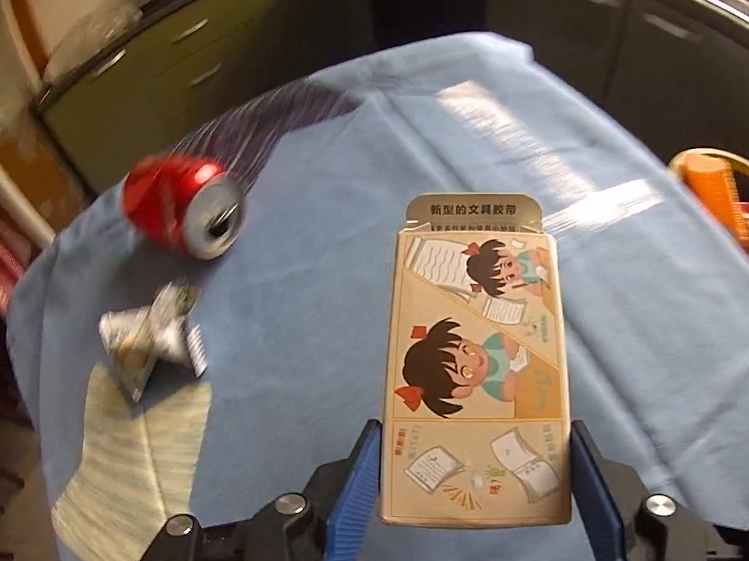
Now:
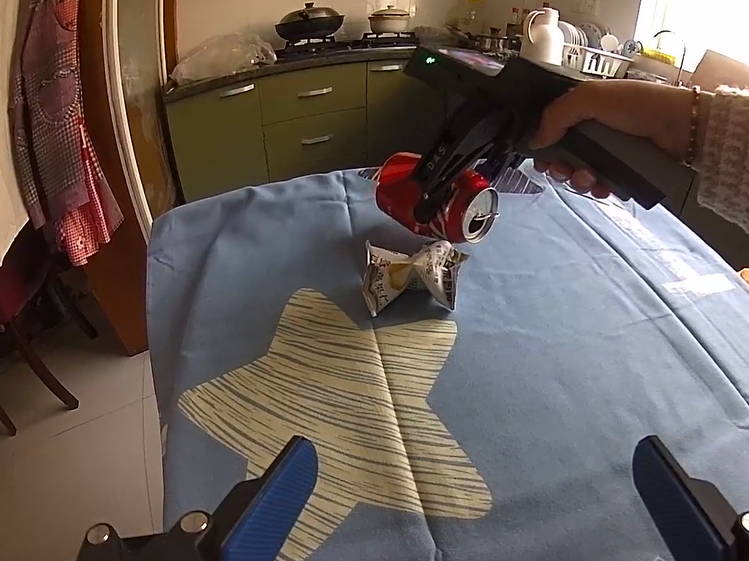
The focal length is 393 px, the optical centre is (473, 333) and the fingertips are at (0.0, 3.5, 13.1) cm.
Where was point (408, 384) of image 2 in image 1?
[173, 488]
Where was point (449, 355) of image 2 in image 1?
[203, 440]
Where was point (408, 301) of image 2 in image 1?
[165, 367]
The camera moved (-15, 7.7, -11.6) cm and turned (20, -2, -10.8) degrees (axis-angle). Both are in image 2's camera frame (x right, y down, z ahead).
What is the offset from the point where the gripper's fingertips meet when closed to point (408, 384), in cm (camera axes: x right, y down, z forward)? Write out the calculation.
In image 1: (173, 488)
Lens distortion: too large to triangulate
Estimated depth ≈ 25.6 cm
Right of the camera = (x - centre x) · depth / focal length = (408 - 473) · 25.6 / 393 = -4.2 cm
Down from the camera = (y - centre y) · depth / focal length = (384 - 333) · 25.6 / 393 = 3.3 cm
Offset = (right, down, depth) - fingertips = (-4.2, 3.3, 25.6) - (0.0, 3.5, 13.1) = (-4.2, -0.2, 12.5) cm
Is that point where the fingertips would close? no
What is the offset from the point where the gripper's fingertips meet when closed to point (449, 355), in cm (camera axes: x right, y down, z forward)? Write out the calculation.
In image 1: (203, 440)
Lens distortion: too large to triangulate
Estimated depth ≈ 27.8 cm
Right of the camera = (x - centre x) · depth / focal length = (449 - 473) · 27.8 / 393 = -1.7 cm
Down from the camera = (y - centre y) · depth / focal length = (355 - 333) · 27.8 / 393 = 1.6 cm
Offset = (right, down, depth) - fingertips = (-1.7, 1.6, 27.8) - (0.0, 3.5, 13.1) = (-1.7, -1.9, 14.7) cm
Is that point where the fingertips would close? no
